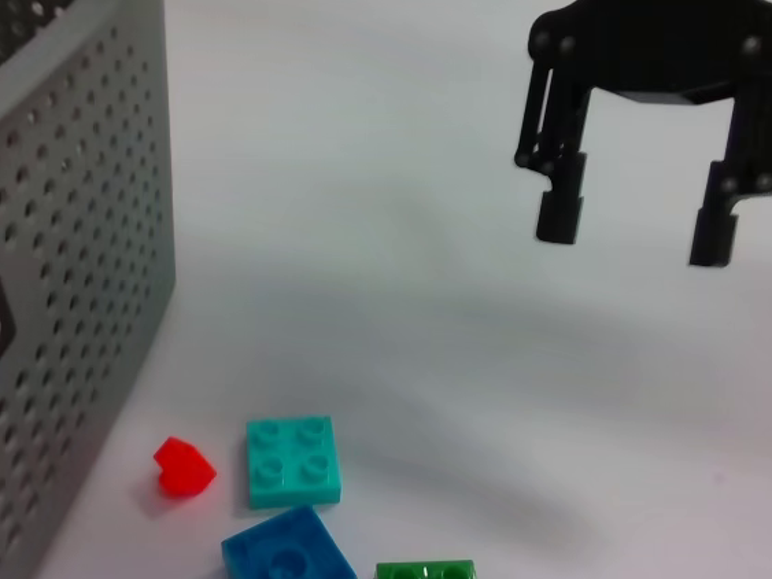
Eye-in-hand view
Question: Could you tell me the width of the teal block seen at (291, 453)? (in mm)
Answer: 31 mm

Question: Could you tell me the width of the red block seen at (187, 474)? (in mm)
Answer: 20 mm

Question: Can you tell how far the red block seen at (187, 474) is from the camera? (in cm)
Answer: 28.3 cm

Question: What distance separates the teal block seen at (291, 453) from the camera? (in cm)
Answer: 29.5 cm

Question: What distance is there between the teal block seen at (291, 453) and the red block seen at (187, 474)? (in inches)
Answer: 1.4 in

